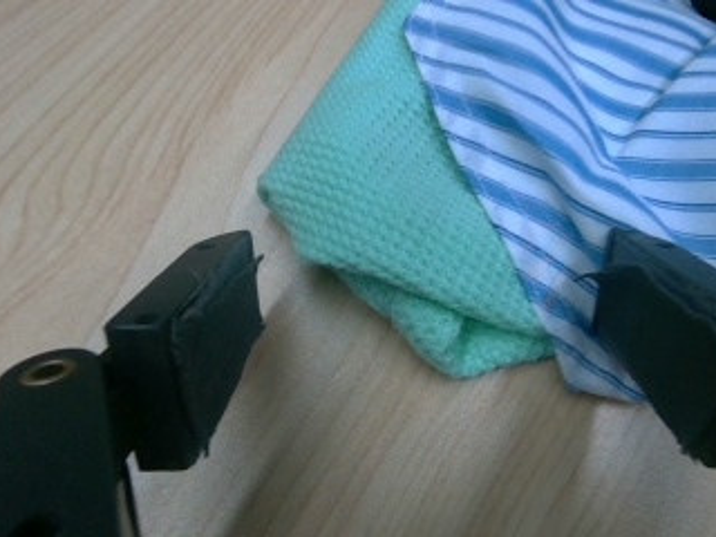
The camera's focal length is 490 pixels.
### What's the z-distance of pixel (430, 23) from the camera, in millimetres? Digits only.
119

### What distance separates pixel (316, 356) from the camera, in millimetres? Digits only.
104

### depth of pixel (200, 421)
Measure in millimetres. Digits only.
71

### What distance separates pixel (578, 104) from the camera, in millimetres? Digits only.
102

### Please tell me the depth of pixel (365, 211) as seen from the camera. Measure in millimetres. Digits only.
101

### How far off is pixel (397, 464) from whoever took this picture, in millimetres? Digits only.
94

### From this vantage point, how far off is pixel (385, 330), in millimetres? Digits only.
106

